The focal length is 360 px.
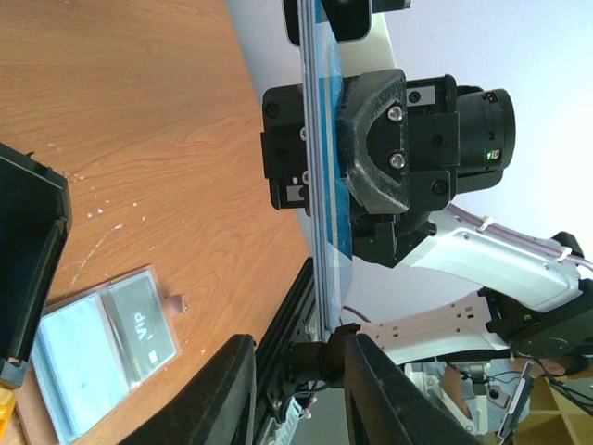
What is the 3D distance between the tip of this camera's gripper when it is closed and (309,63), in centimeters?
7.3

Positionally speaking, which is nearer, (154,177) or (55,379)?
(55,379)

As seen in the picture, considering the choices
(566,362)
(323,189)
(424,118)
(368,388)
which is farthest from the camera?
(566,362)

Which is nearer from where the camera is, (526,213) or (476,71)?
(476,71)

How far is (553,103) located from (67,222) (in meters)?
0.77

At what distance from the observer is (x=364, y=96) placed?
0.13 m

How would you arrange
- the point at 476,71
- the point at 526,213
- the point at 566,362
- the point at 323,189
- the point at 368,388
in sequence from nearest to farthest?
the point at 368,388
the point at 323,189
the point at 566,362
the point at 476,71
the point at 526,213

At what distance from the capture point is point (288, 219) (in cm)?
76.5

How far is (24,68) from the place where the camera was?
0.988 feet

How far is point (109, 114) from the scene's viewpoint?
1.231ft

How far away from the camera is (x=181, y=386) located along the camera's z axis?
39.2cm

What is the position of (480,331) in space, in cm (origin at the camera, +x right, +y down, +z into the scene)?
(22.0, 12.7, 42.4)

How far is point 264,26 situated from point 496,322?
0.68 m

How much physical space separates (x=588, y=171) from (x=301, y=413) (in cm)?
81.9

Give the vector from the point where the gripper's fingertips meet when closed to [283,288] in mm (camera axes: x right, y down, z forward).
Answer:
(-21, 86, 579)

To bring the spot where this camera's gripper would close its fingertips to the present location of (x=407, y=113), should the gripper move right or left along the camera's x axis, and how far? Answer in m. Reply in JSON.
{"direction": "right", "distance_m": 0.053}

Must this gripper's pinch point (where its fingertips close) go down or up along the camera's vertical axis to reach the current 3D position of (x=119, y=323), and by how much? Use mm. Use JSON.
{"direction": "down", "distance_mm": 55}

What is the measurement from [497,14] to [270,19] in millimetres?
418

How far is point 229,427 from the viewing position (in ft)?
0.21

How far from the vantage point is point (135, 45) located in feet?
1.42

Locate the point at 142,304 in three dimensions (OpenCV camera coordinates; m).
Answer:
(-0.149, 0.080, 0.355)

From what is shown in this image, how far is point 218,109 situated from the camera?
0.58 meters

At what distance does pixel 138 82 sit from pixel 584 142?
29.21 inches

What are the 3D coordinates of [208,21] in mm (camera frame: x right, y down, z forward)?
(-144, -344, 613)

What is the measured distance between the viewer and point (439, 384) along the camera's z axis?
766mm

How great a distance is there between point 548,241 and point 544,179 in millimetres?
409
